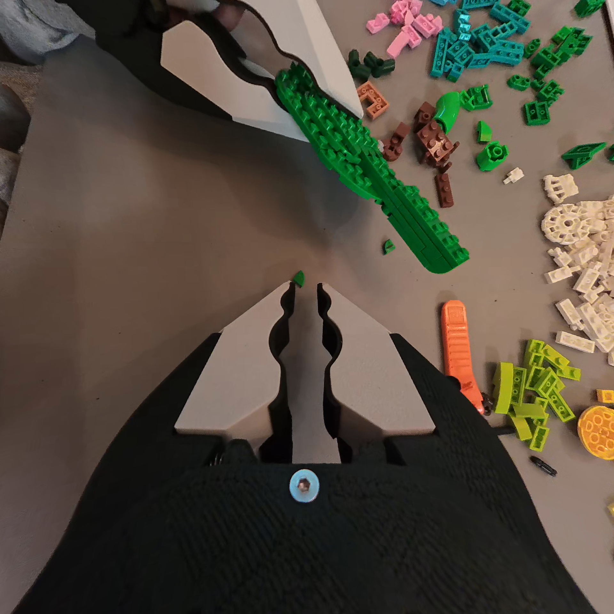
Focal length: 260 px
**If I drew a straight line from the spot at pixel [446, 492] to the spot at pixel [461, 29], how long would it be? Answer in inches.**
approx 11.8 inches

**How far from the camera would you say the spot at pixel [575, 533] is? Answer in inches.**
The spot at pixel [575, 533] sits about 6.4 inches away.

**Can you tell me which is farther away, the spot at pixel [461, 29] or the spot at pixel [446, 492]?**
That would be the spot at pixel [461, 29].

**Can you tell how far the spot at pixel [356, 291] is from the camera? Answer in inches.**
Maybe 6.8 inches.

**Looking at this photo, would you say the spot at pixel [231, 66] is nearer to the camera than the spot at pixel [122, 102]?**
yes

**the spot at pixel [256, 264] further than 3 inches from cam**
yes

